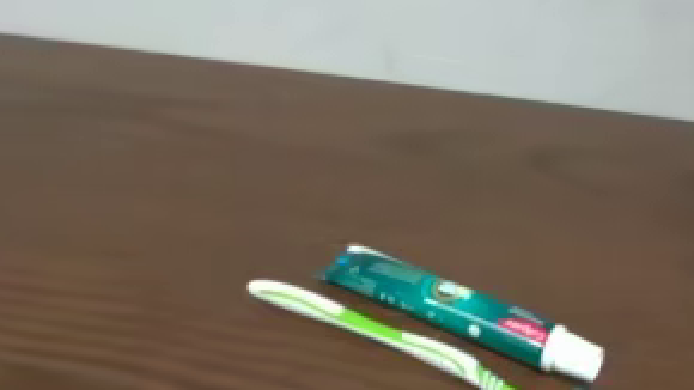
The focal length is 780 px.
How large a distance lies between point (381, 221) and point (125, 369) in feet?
0.547

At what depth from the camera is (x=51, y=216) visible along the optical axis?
1.434ft

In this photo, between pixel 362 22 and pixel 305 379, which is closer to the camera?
pixel 305 379

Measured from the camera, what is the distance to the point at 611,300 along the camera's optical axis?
1.286 ft

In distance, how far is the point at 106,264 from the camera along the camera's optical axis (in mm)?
403

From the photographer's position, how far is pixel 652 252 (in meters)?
0.431

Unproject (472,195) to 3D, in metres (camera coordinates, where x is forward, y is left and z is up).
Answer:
(0.478, -0.079, 0.000)

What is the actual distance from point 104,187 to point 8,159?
6.8 cm

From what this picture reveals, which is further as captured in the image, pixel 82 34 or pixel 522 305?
pixel 82 34

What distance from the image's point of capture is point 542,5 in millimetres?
569

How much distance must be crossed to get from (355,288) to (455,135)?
0.201 m

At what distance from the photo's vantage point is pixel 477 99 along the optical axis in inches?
23.66

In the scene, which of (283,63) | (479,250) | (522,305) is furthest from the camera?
(283,63)

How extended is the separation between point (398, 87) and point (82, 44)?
252mm

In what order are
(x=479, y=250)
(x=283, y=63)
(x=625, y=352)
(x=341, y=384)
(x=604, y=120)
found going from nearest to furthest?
(x=341, y=384)
(x=625, y=352)
(x=479, y=250)
(x=604, y=120)
(x=283, y=63)

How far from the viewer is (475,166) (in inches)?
20.06

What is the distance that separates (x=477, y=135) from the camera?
54.8cm

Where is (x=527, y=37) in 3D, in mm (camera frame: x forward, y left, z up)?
(582, -138, 120)

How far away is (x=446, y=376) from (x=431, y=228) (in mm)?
121

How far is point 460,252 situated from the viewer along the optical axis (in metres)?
0.423

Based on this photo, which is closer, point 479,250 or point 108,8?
point 479,250

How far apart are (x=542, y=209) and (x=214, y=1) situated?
30.8cm

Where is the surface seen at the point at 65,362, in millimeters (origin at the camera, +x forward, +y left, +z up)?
(342, 117, -71)
